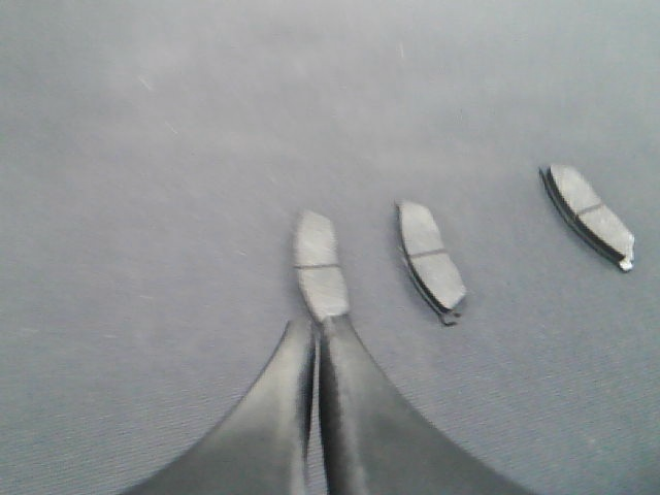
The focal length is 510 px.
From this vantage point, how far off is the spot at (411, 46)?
about 585 mm
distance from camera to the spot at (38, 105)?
about 481 mm
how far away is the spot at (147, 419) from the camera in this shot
about 330 mm
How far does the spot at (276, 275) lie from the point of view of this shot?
about 397 mm
